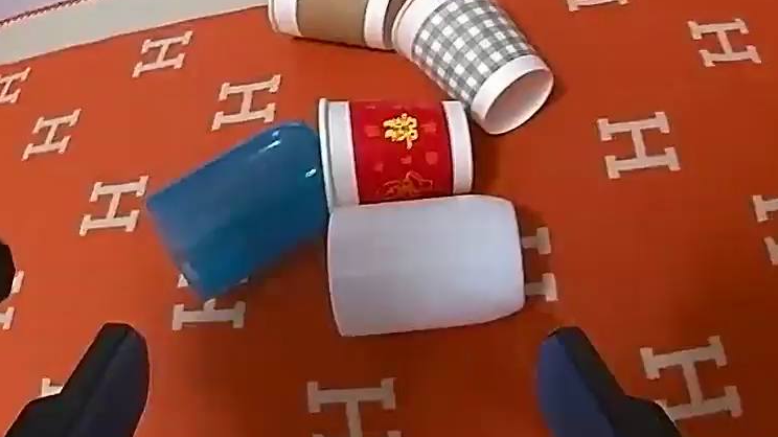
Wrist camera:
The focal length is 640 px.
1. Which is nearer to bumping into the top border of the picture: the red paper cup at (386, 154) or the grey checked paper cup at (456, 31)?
the grey checked paper cup
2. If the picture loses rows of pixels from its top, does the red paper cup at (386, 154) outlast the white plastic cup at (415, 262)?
no
